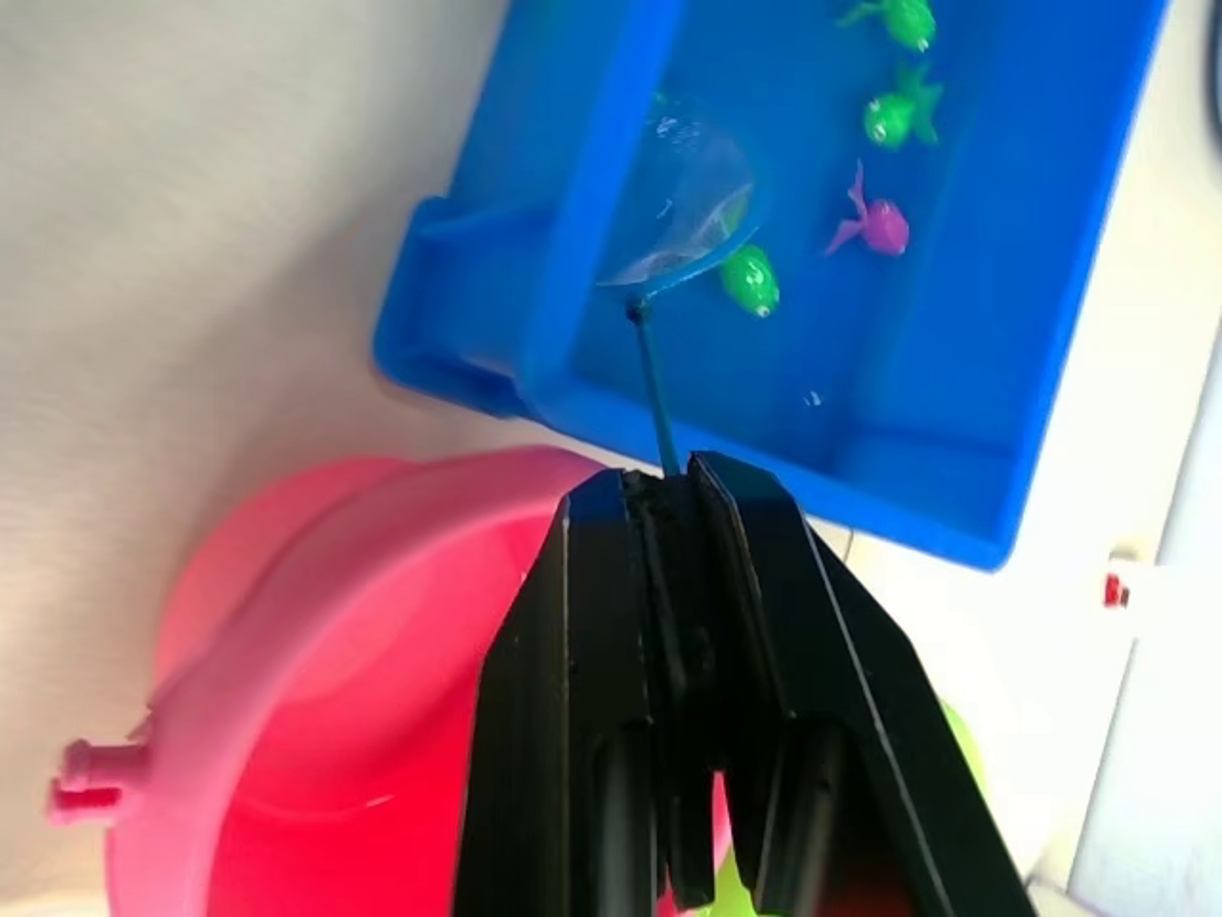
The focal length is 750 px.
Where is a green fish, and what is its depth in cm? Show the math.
Position in the image: (751, 281)
Endpoints: (727, 295), (773, 272)
Size in the image = sqrt((773 - 727)^2 + (295 - 272)^2) = 51 px
Physical size: about 1.6 cm
Distance = focal length * physical size / size in the image = 750 * 1.6 / 51 = 23.5 cm
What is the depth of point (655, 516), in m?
0.08
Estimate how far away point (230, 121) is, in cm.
16.3
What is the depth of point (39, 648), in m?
0.16
